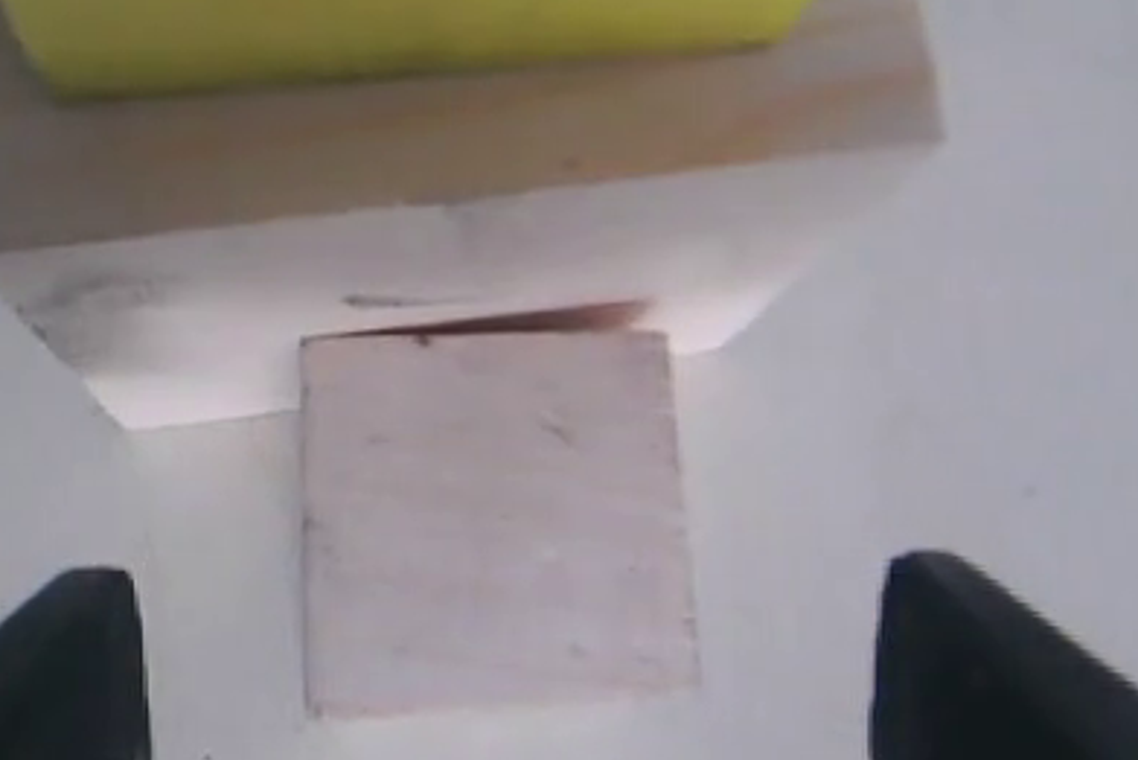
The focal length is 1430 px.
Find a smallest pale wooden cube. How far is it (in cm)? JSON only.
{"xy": [493, 511], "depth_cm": 14.5}
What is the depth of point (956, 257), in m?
0.202
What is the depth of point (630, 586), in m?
0.145
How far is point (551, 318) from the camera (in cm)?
15.8
